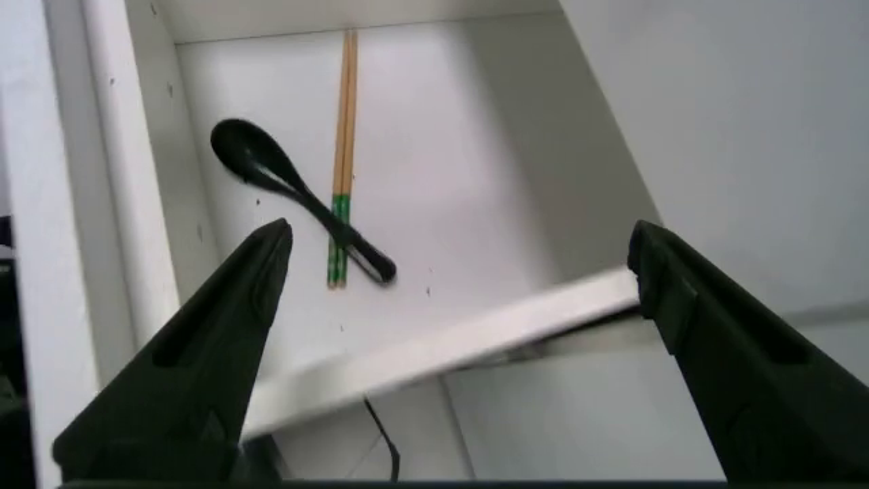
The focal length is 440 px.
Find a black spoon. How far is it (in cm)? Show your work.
Position in the image: (249, 151)
Endpoints: (219, 122), (378, 282)
Apparent span = sqrt((378 - 219)^2 + (282 - 122)^2) = 226 px
Actual span ≈ 17.4 cm
Distance = focal length * actual span / apparent span = 440 * 17.4 / 226 = 33.9 cm
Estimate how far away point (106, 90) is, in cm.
19.2
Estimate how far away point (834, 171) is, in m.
0.125
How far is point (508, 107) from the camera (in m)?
0.387
